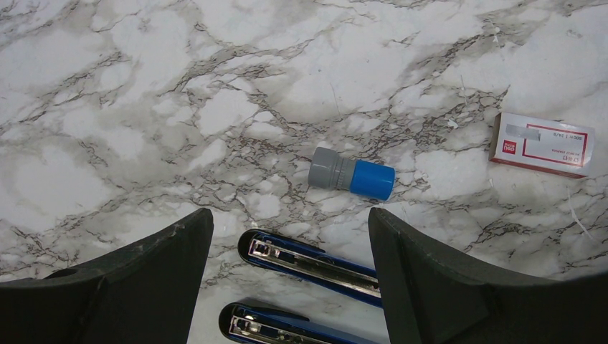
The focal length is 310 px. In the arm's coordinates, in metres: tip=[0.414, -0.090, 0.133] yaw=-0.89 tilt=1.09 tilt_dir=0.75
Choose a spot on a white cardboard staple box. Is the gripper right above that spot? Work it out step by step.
White cardboard staple box: at (539, 145)
Where the gripper would land: (314, 227)
Gap right in the picture: about 0.178 m
Gap up in the picture: about 0.061 m
Picture right, in the arm's axes = (cos(yaw), sin(yaw)) = (cos(-0.89), sin(-0.89)) = (0.629, -0.777)
Picture up, in the arm's axes = (-sin(yaw), cos(yaw)) = (0.777, 0.629)
Move = gap right * picture right + gap up * picture up = 0.178 * (0.629, -0.777) + 0.061 * (0.777, 0.629) = (0.159, -0.100) m
Goal = tip + move = (0.414, -0.090) + (0.159, -0.100) = (0.573, -0.190) m
Distance to move = sqrt(0.159^2 + (-0.100)^2) = 0.188 m
Lined up (within 0.02 m)? 0.188 >= 0.02, so no
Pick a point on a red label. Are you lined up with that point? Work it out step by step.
Red label: at (510, 146)
Where the gripper would land: (314, 227)
Gap right in the picture: about 0.157 m
Gap up in the picture: about 0.060 m
Picture right, in the arm's axes = (cos(yaw), sin(yaw)) = (cos(-0.89), sin(-0.89)) = (0.629, -0.777)
Picture up, in the arm's axes = (-sin(yaw), cos(yaw)) = (0.777, 0.629)
Move = gap right * picture right + gap up * picture up = 0.157 * (0.629, -0.777) + 0.060 * (0.777, 0.629) = (0.145, -0.084) m
Goal = tip + move = (0.414, -0.090) + (0.145, -0.084) = (0.559, -0.174) m
Distance to move = sqrt(0.145^2 + (-0.084)^2) = 0.168 m
Lined up (within 0.02 m)? 0.168 >= 0.02, so no
